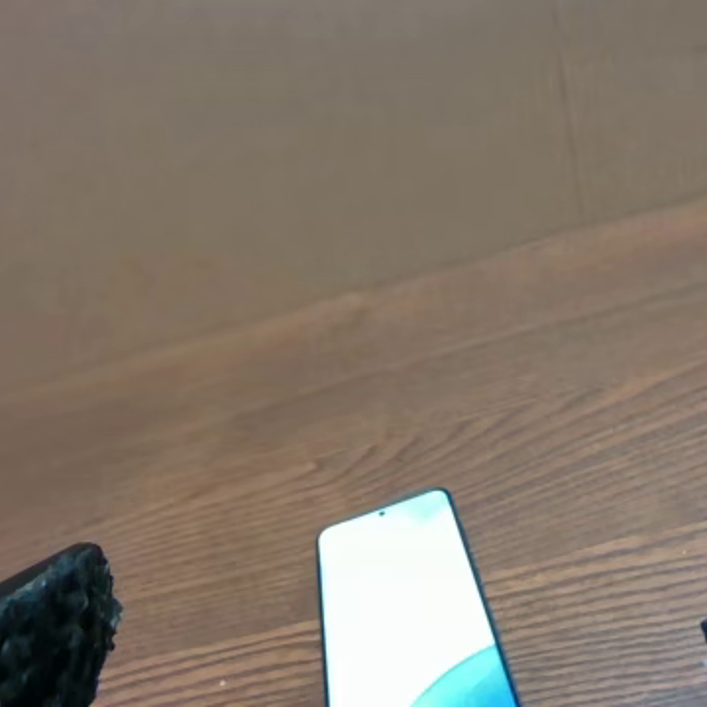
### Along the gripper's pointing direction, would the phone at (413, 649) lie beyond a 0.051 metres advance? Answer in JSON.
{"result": true}

